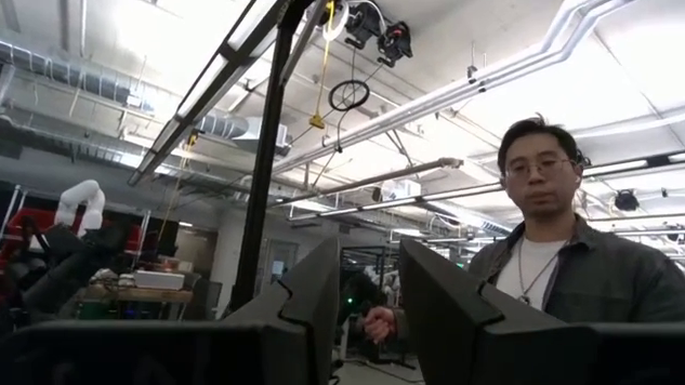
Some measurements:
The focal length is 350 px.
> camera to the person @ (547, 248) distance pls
0.85 meters
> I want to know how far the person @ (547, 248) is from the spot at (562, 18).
1.85 meters
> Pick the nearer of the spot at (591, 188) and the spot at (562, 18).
the spot at (562, 18)
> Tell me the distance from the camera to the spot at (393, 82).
3.42 meters
